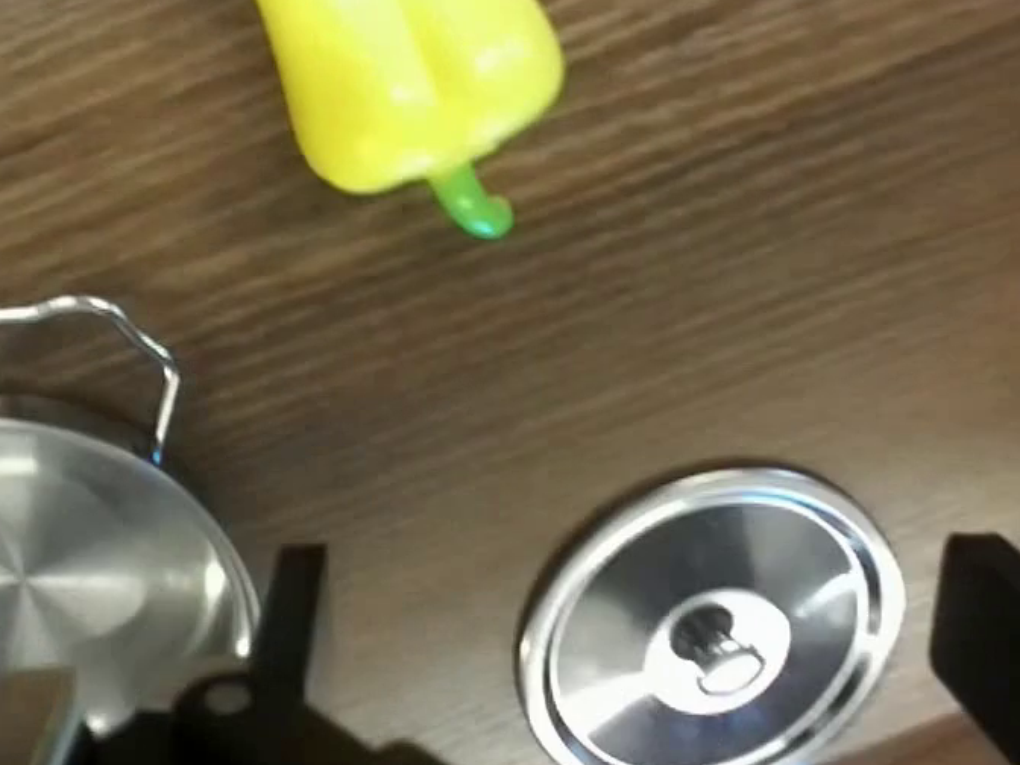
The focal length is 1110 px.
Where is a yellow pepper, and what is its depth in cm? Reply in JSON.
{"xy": [413, 43], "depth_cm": 18.5}
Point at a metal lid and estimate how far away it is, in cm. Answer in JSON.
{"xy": [717, 607], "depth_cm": 27.5}
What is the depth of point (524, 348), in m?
0.242
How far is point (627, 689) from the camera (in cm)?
28.1
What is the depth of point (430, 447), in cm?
24.8
